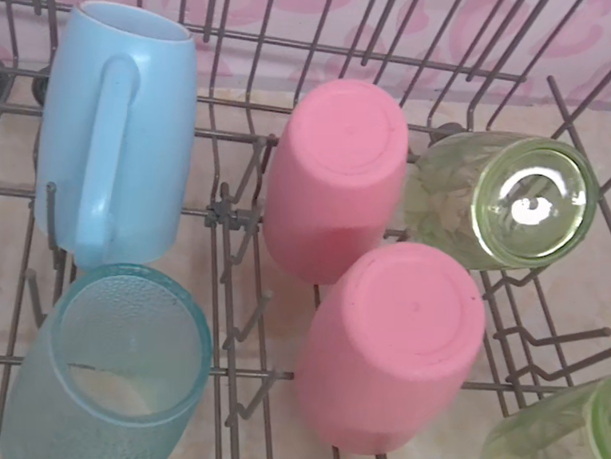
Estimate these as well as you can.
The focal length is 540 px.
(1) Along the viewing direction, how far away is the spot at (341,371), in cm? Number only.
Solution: 23.3
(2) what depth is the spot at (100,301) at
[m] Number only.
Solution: 0.178
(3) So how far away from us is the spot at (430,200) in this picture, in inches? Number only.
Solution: 13.6
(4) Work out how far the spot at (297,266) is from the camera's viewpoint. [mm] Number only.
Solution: 334
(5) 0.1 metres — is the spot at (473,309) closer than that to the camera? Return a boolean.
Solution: False
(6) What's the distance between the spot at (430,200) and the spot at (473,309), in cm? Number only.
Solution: 12.5
